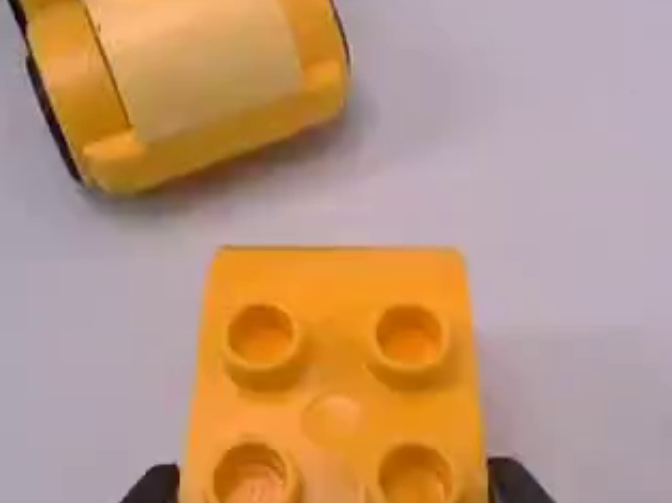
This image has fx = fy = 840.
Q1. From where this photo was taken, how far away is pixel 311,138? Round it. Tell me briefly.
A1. Approximately 7 inches.

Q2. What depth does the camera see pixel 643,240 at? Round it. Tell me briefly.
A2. Roughly 6 inches from the viewpoint.

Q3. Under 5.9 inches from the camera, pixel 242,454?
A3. yes

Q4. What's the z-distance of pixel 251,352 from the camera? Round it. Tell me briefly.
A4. 4 inches.

